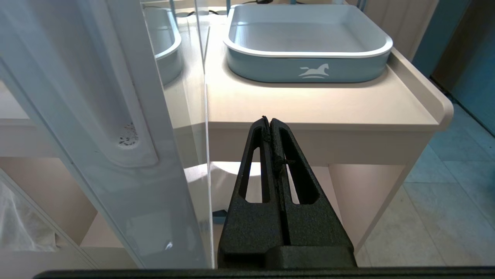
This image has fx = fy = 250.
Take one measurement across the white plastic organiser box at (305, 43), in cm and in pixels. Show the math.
True span ≈ 32.7 cm
Edges: (225, 43), (392, 43)
Apparent span = 392 - 225 = 167 px
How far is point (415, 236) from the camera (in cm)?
121.8
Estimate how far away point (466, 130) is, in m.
1.76
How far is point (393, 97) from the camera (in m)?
0.45
